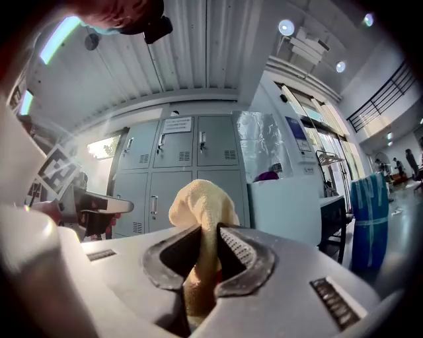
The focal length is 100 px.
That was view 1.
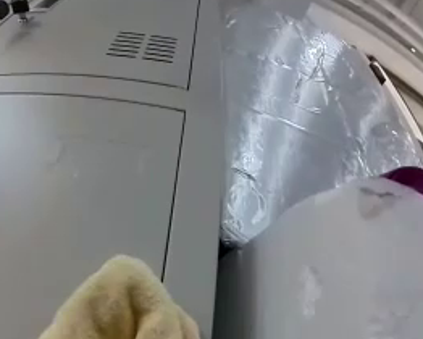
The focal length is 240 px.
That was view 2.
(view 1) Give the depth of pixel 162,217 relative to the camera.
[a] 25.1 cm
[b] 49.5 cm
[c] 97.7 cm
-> b
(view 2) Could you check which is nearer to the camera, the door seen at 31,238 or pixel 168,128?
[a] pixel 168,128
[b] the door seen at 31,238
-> b
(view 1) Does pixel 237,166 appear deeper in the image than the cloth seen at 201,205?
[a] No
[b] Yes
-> b
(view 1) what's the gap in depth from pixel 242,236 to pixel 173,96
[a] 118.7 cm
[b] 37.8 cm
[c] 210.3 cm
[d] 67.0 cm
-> a
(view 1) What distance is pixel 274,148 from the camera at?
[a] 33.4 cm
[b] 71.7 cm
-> b
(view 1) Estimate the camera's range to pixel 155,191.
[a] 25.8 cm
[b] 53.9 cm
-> b
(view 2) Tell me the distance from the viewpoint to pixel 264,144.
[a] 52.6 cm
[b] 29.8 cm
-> b
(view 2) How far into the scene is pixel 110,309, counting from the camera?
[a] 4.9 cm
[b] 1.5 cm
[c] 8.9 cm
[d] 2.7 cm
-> c
